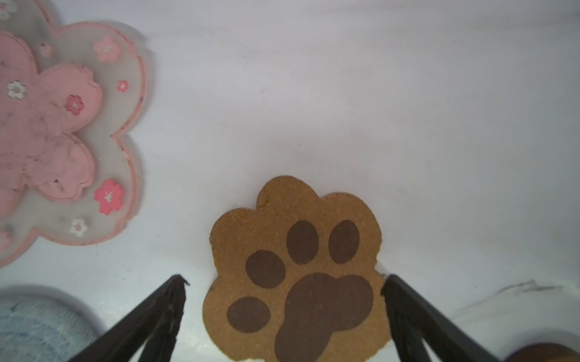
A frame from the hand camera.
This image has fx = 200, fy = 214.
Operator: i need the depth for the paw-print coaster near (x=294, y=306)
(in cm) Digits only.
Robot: 12.3
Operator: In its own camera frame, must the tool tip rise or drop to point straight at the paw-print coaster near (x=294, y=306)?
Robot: down
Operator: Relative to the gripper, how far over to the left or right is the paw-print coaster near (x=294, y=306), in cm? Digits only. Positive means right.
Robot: 0.9
